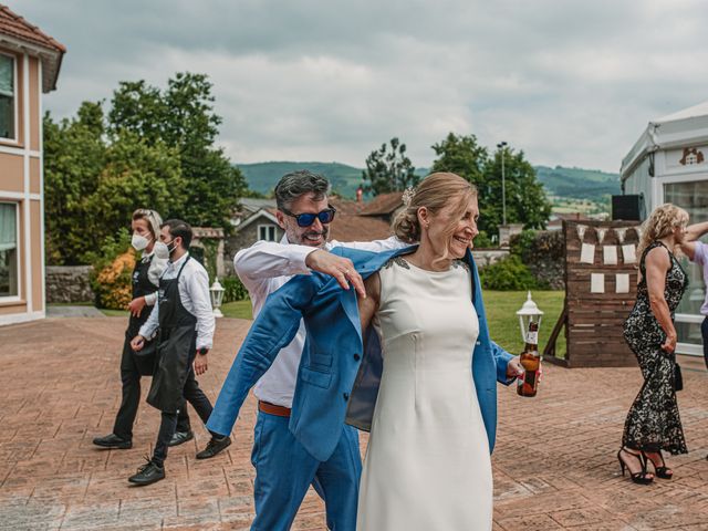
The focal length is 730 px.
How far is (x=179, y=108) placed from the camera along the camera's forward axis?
46969mm

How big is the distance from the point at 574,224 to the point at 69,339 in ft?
31.3

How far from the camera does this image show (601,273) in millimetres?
10680

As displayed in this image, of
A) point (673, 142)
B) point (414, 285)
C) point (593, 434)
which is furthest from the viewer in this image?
point (673, 142)

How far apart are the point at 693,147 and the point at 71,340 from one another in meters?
11.2

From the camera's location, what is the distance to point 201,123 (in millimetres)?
47000

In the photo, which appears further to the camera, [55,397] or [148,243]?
[55,397]

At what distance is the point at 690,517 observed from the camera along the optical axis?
4590 mm

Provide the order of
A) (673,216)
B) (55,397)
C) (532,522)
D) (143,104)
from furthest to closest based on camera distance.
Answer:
(143,104) > (55,397) > (673,216) > (532,522)

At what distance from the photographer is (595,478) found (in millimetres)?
5414

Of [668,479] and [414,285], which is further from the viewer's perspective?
[668,479]

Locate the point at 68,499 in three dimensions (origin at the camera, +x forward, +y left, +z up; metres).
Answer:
(4.99, 1.97, -1.61)

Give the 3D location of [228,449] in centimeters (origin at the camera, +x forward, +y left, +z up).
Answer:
(621, 107, -158)

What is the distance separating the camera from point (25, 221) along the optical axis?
17500 mm

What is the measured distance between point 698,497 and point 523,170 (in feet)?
220

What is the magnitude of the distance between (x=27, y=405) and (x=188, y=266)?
3.71 metres

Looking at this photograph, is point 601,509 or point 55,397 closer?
point 601,509

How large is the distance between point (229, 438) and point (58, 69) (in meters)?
16.2

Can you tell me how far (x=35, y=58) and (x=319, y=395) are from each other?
17.9 metres

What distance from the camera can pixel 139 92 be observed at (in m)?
46.2

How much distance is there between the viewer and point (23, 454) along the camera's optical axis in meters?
6.14

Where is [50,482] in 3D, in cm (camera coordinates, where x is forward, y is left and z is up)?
(538, 225, -161)

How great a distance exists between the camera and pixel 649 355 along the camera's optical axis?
5.47 metres
